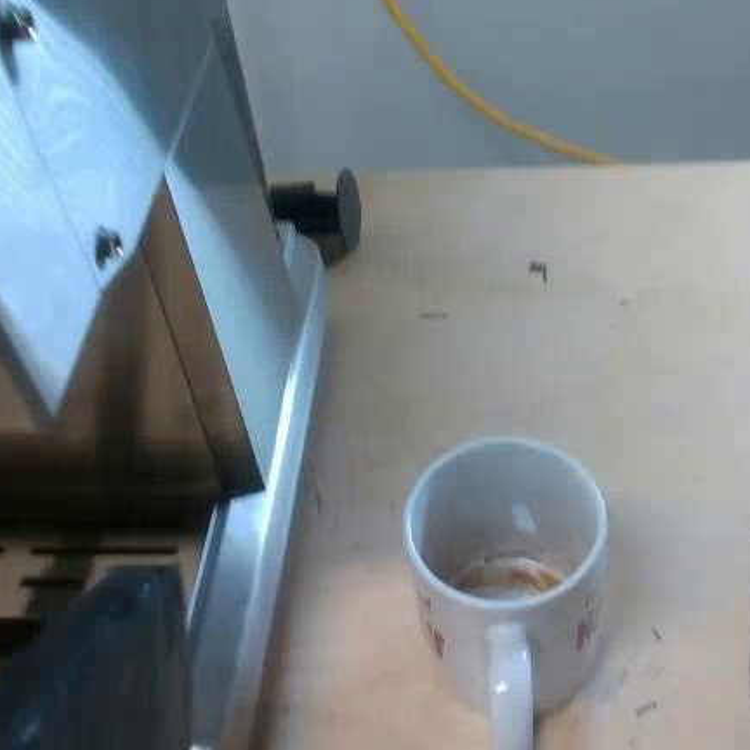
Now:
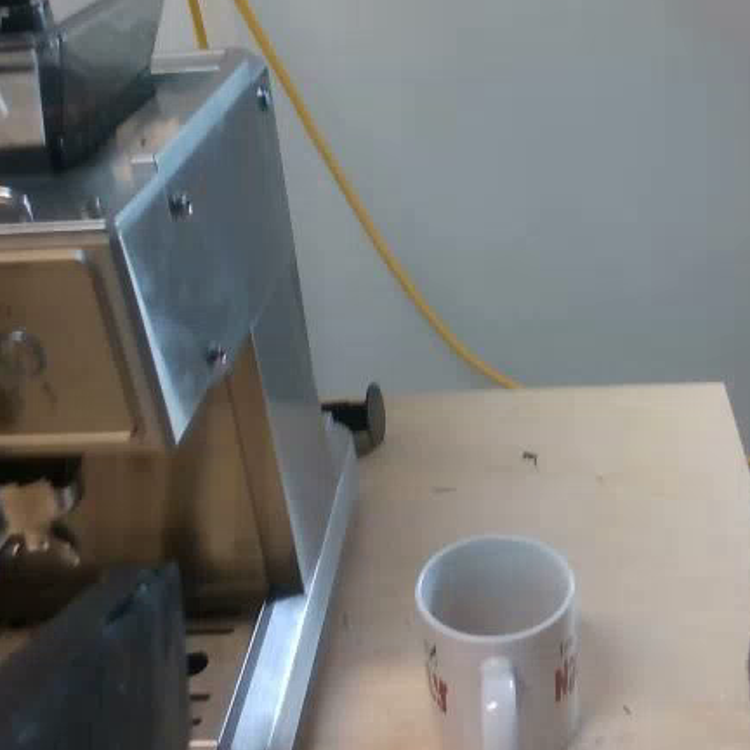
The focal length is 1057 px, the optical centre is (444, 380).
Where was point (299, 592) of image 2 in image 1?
[259, 490]
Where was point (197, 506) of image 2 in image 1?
[115, 393]
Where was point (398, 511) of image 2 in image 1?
[378, 345]
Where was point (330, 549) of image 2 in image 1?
[296, 420]
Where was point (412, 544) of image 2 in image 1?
[395, 393]
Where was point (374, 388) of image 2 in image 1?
[346, 175]
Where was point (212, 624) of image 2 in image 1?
[149, 541]
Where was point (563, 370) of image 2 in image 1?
[565, 104]
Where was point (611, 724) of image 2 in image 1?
[639, 650]
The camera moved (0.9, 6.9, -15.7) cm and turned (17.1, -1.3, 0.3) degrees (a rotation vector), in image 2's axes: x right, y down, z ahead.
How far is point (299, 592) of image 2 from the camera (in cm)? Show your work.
Match in image 1: (259, 490)
Lens distortion: small
Corrected for the turn = (259, 490) rotated by (-17.1, 1.3, -0.3) degrees = (271, 829)
Shift in y = 829 - 592 = 237 px
Pixels from centre = 829 - 380 = 449 px
Depth = (focal length * move down - pixels from centre * move ahead) / shift = (1057 * 6.9 - 449 * (-15.7)) / 237 = (7293.3 - (-7049.3)) / 237 = 14342.6 / 237 = 60.5 cm
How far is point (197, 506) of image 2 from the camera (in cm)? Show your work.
Match in image 1: (115, 393)
Lens distortion: small
Corrected for the turn = (115, 393) rotated by (-17.1, 1.3, -0.3) degrees = (126, 720)
Shift in y = 720 - 506 = 214 px
Pixels from centre = 720 - 380 = 340 px
Depth = (focal length * move down - pixels from centre * move ahead) / shift = (1057 * 6.9 - 340 * (-15.7)) / 214 = (7293.3 - (-5338)) / 214 = 12631.3 / 214 = 59.0 cm
